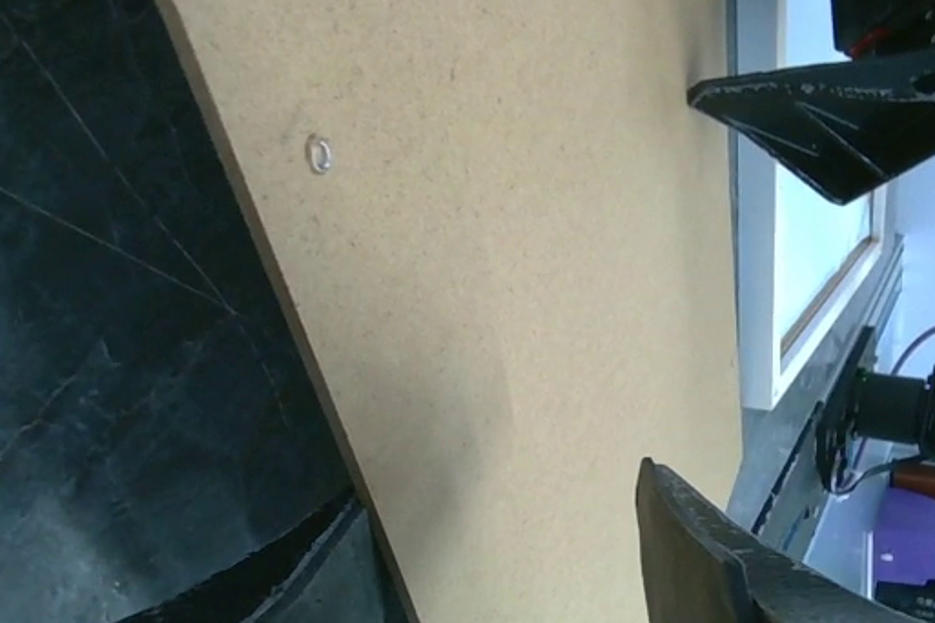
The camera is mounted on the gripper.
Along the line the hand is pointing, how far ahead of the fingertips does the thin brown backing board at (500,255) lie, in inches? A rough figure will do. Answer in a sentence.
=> The thin brown backing board at (500,255) lies ahead of the gripper tips, along the gripper axis, by 3 inches.
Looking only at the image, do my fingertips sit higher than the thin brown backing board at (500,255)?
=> No.
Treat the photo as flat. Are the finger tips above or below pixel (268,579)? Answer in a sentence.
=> In the photo, the finger tips are above pixel (268,579).
